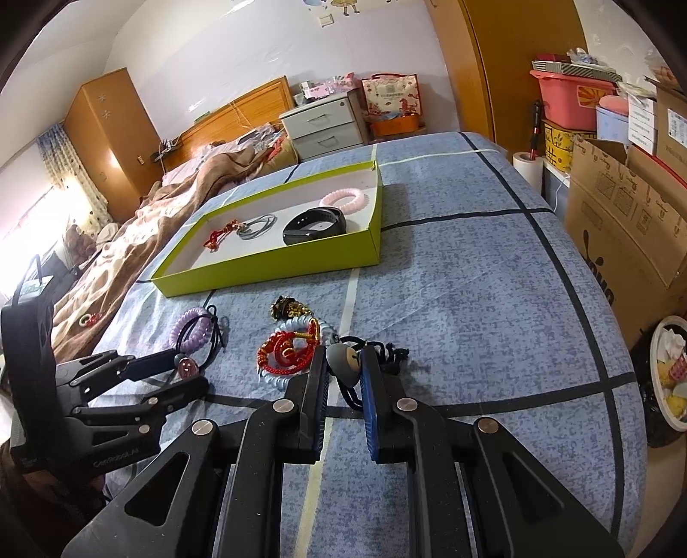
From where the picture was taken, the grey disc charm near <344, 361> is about 4.4 in away.
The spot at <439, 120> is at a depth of 56.1 in.
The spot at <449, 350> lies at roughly 5.2 in from the camera.
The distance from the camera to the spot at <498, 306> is 5.5 in.
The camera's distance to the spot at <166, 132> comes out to 68.8 in.
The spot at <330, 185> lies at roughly 12.1 in from the camera.
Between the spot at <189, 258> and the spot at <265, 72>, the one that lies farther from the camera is the spot at <265, 72>.
